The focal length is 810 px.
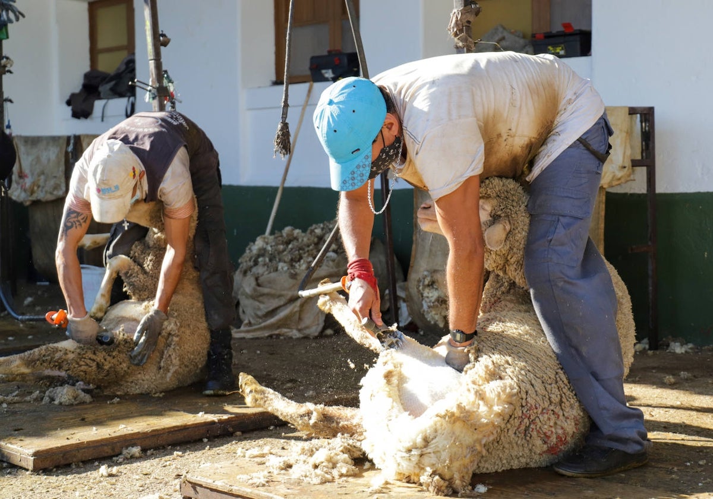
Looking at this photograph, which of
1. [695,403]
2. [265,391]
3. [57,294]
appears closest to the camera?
[265,391]

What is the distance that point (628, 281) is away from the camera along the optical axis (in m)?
5.33

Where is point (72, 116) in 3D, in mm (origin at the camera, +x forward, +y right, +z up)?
(9188, -3206, 1497)

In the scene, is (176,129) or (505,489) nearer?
(505,489)

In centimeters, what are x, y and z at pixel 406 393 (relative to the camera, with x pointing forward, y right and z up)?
(261, 16, -46)

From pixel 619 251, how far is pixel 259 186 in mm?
3232

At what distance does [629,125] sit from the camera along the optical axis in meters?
4.94

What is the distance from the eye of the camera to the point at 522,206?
2.93 meters

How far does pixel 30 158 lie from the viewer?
7.36 meters

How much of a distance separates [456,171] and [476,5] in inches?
72.4

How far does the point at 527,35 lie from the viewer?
6102mm

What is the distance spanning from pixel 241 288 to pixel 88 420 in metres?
2.65

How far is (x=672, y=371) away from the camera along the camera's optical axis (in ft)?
14.9

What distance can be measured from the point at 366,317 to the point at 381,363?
0.16 meters

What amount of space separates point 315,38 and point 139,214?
3.71 metres

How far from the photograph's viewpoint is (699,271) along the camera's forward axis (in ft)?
16.7

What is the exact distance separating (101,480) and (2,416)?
963mm

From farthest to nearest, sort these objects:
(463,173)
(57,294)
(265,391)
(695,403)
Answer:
(57,294)
(695,403)
(265,391)
(463,173)

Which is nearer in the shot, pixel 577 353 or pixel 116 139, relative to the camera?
pixel 577 353

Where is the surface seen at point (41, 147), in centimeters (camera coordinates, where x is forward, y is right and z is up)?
(732, -283, 92)

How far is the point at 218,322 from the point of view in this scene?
13.6ft

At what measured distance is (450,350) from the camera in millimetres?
2654

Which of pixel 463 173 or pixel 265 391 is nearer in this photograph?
pixel 463 173
